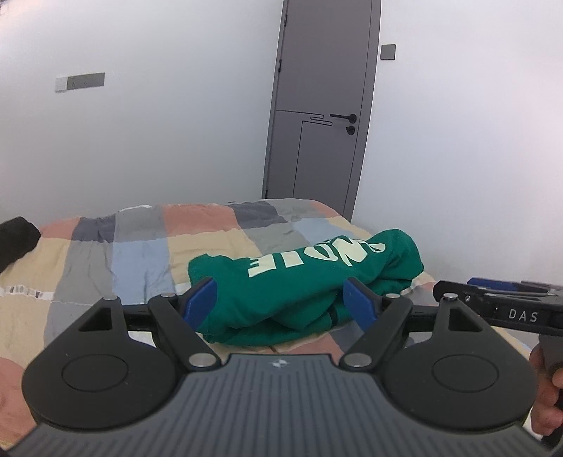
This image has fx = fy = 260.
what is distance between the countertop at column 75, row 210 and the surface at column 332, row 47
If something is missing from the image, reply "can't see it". can't see it
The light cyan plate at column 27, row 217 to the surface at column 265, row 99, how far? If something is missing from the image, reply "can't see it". can't see it
